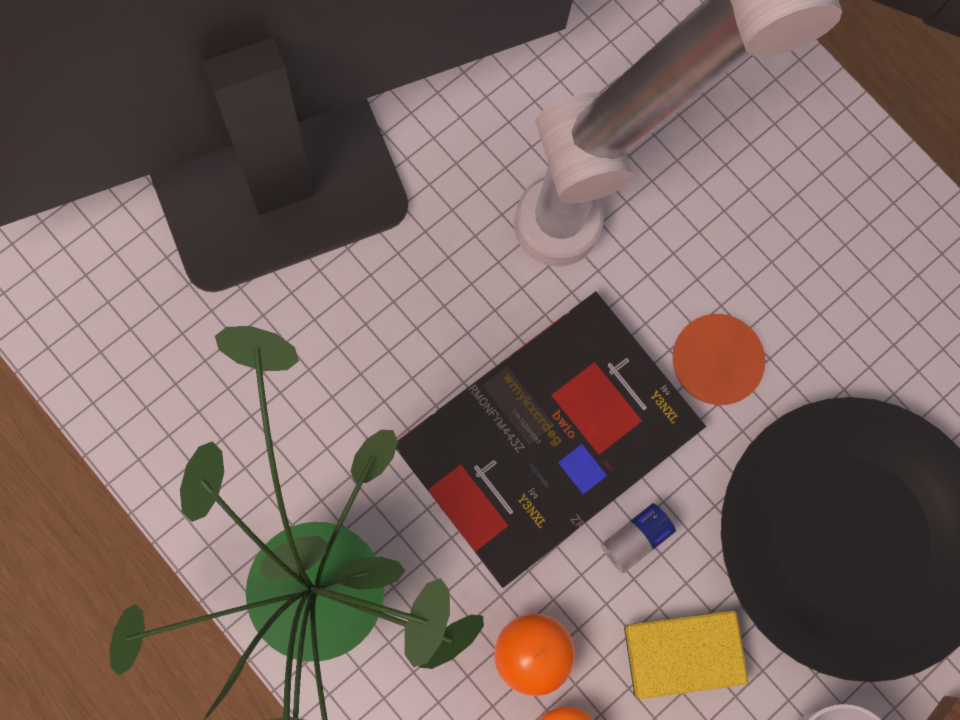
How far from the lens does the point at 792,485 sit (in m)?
1.120

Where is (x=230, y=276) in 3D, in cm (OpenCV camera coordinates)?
(-23.3, -7.8, 112.8)

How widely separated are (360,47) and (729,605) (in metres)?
0.586

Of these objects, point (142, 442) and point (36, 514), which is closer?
point (142, 442)

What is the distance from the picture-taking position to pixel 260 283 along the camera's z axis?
113.8 centimetres

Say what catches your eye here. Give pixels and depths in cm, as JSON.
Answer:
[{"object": "book", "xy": [548, 438], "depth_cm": 110.1}, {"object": "sponge", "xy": [685, 654], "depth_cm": 106.1}]

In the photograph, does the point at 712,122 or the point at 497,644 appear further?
the point at 712,122

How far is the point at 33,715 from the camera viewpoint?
1.781 m

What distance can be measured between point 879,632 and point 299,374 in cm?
57.7

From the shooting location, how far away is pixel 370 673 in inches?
41.99

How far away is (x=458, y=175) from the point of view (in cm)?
117.3

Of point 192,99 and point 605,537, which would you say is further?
point 605,537

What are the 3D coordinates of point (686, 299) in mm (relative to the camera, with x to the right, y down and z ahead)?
(198, -58, 1158)

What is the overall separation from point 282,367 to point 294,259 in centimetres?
40.4

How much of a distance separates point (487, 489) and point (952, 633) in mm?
435

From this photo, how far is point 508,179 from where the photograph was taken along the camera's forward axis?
1.174 m

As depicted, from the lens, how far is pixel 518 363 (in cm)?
111.5

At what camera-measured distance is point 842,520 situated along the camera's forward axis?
3.659 ft
